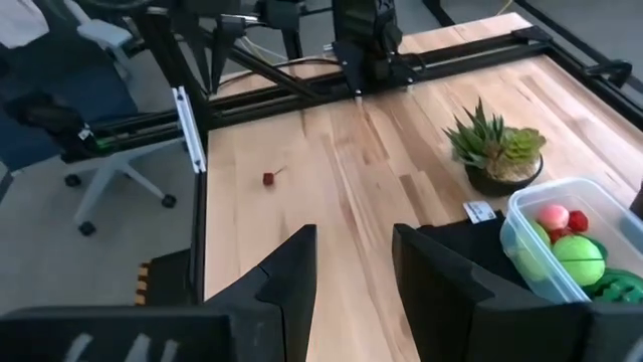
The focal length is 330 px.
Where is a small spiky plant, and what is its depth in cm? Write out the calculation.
Position in the image: (494, 147)
Edges: (456, 122), (537, 167)
Apparent size = √((537 - 456)² + (167 - 122)²) = 93 px
Actual size ≈ 12.7 cm
Distance from the camera = focal length × actual size / apparent size = 330 × 12.7 / 93 = 45.1 cm
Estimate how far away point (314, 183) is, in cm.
53.9
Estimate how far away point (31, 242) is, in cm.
156.5
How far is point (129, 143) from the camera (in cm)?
63.5
